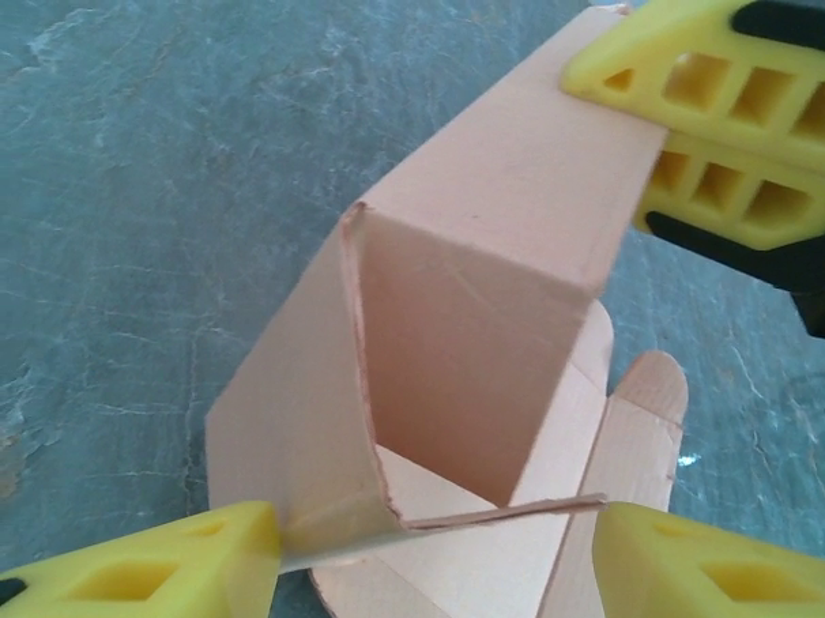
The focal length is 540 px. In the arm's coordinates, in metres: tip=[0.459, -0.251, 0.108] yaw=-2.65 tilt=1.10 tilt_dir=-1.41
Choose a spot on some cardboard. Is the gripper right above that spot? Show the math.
Cardboard: pixel (418, 346)
Where the gripper would land: (276, 579)
Gap right in the image ~ -0.015 m (measured parallel to the ground, though from here the point appears right of the landing spot)
Gap up in the image ~ 0.021 m
Image right, in the arm's axes = (cos(yaw), sin(yaw)) = (cos(-2.65), sin(-2.65)) = (-0.882, -0.472)
Image up, in the arm's axes = (-sin(yaw), cos(yaw)) = (0.472, -0.882)
Move = gap right * image right + gap up * image up = -0.015 * (-0.882, -0.472) + 0.021 * (0.472, -0.882) = (0.023, -0.011) m
Target = tip + move = (0.459, -0.251) + (0.023, -0.011) = (0.482, -0.262) m
Length of the move = sqrt(0.023**2 + (-0.011)**2) = 0.025 m
Lined up (within 0.02 m)? 0.025 >= 0.02, so no
